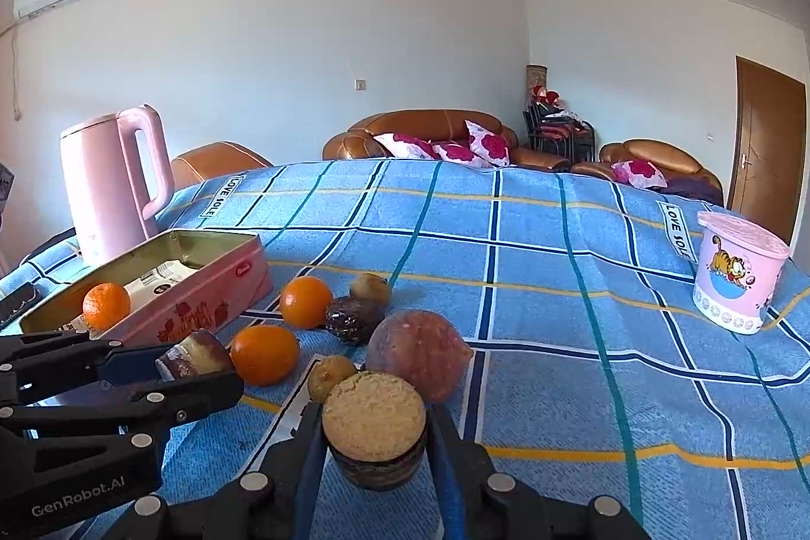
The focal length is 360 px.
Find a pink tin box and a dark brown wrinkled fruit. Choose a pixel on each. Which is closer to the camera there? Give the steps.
Pink tin box: at (230, 279), depth ≈ 24.7 cm
Dark brown wrinkled fruit: at (351, 321), depth ≈ 21.3 cm
Depths: 21.3 < 24.7
Closer to the camera: dark brown wrinkled fruit
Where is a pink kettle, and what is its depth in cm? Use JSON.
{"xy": [112, 207], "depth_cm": 39.3}
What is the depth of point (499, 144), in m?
2.729
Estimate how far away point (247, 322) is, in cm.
25.2
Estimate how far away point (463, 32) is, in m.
2.636
